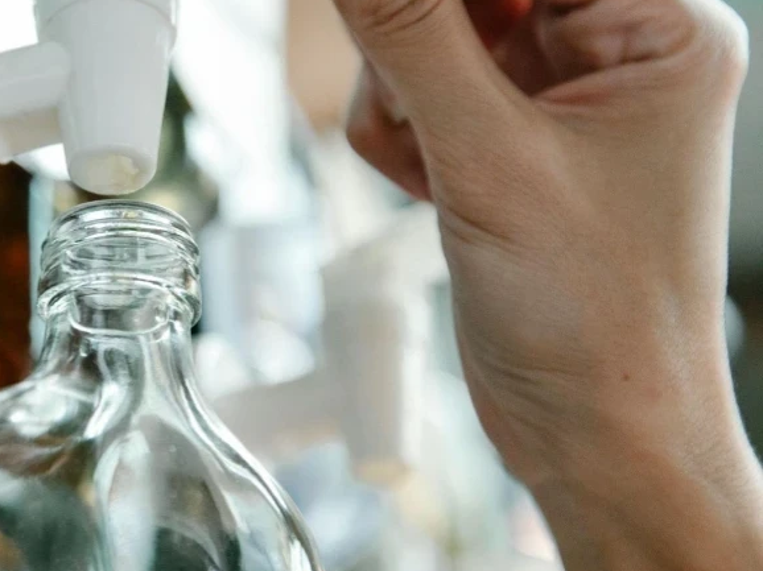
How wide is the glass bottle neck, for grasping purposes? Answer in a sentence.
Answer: In reality, the glass bottle neck is 0.030 m wide.
